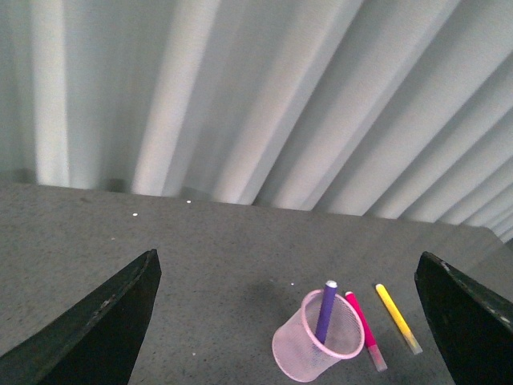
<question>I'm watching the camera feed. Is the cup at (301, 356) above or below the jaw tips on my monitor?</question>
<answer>Below</answer>
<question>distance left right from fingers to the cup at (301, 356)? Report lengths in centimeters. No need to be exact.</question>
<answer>Right by 5cm</answer>
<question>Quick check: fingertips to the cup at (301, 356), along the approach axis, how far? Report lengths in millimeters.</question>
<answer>169mm</answer>
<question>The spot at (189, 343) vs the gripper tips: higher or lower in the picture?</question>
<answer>Lower</answer>
